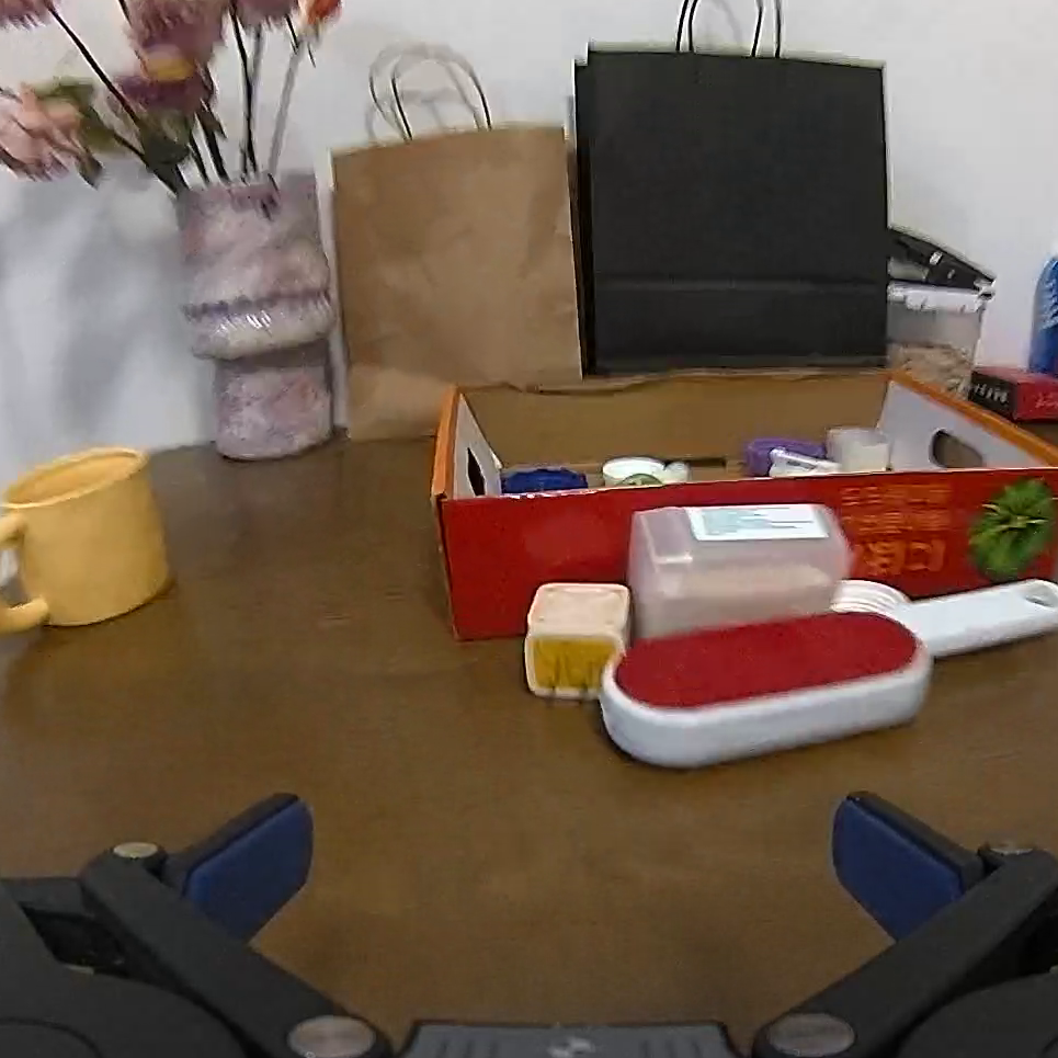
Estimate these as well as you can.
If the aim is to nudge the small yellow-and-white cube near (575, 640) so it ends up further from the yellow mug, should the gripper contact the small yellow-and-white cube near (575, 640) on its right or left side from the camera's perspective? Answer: Left.
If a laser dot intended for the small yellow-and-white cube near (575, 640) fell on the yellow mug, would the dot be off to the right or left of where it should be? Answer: Left.
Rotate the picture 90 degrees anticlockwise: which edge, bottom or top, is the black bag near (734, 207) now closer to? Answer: Top.
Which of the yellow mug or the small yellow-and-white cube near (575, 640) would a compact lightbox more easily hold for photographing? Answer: The small yellow-and-white cube.
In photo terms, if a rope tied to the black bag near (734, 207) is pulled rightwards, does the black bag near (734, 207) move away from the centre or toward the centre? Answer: Away from the centre.
